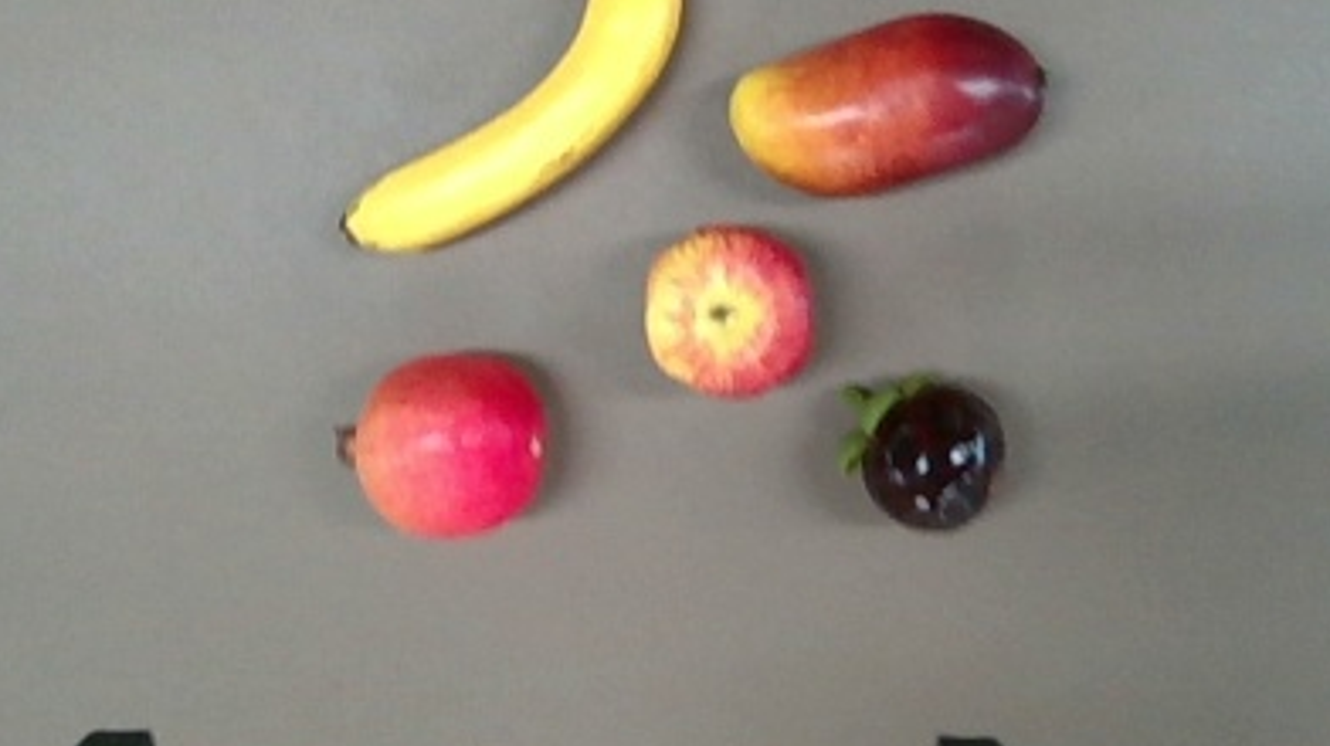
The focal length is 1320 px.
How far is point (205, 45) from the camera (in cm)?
58.4
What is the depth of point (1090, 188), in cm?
55.2
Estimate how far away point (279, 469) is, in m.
0.600
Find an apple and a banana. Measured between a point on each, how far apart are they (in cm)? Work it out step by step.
Apple: at (727, 286), depth ≈ 50.9 cm
Banana: at (517, 157), depth ≈ 54.1 cm
Offset in the image plane ≈ 9.9 cm
Depth offset = 54.1 - 50.9 = 3.2 cm
Straight-line distance = √(offset in the image plane² + depth offset²) = √(9.9² + 3.2²) = 10.4 cm
